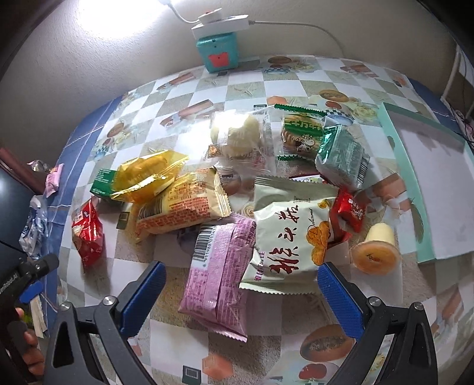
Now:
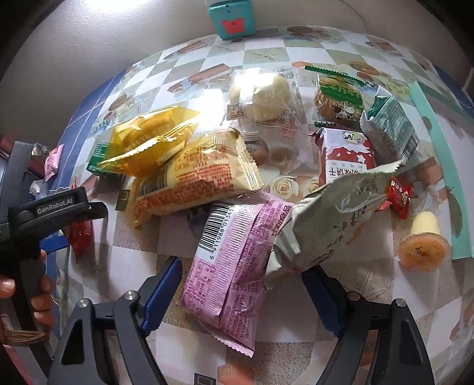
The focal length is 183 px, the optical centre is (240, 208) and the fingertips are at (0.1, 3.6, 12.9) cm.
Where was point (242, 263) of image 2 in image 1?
[227, 265]
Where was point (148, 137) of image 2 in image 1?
[147, 174]
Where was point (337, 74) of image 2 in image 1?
[302, 110]
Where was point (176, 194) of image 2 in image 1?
[169, 219]
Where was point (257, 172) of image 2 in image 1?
[228, 203]
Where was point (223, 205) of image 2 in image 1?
[207, 226]
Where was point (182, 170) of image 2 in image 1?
[173, 201]
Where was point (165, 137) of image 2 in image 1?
[160, 176]
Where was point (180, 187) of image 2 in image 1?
[171, 213]
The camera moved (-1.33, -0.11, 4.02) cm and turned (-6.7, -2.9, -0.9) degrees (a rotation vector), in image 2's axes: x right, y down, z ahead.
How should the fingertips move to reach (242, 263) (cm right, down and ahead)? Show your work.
Same point in image 1: (227, 265)
Lens distortion: too large to triangulate
Estimated depth ≈ 9.5 cm
Right of the camera = (x - centre x) * depth / focal length = (242 - 240) * 9.5 / 183 = 0.1 cm
Down from the camera = (y - centre y) * depth / focal length = (263 - 208) * 9.5 / 183 = 2.9 cm
From the fingertips = (right, down, depth) - fingertips = (0.1, 2.9, 9.5) - (0.1, 3.6, 12.9) = (0.0, -0.7, -3.4) cm
If I closed now, would that point be between the fingertips? maybe
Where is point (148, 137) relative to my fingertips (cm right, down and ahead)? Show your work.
Same point in image 1: (147, 174)
Lens distortion: too large to triangulate
Estimated depth ≈ 11.0 cm
Right of the camera ≈ -6.5 cm
Down from the camera ≈ -5.0 cm
From the fingertips = (right, down, depth) - fingertips = (-6.5, -5.0, 11.0) - (0.1, 3.6, 12.9) = (-6.6, -8.6, -1.9) cm
If I closed now, would that point be between the fingertips? no
